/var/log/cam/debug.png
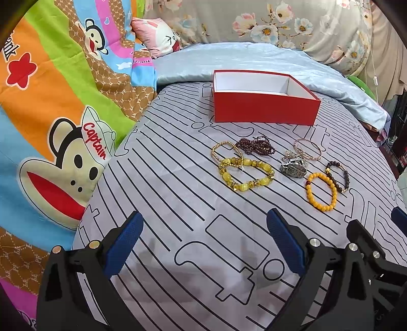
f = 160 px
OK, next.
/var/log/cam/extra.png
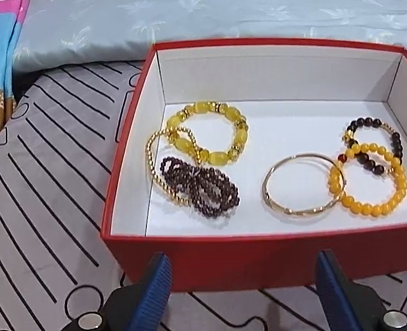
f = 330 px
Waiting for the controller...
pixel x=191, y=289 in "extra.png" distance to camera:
17.6 cm
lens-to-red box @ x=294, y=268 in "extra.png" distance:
15.5 cm
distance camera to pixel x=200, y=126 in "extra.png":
27.6 cm
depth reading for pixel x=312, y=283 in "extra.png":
17.6 cm
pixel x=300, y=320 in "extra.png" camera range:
16.4 cm
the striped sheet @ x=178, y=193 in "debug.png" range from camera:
20.9 cm
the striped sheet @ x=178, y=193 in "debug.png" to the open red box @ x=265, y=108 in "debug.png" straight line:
22.2 cm
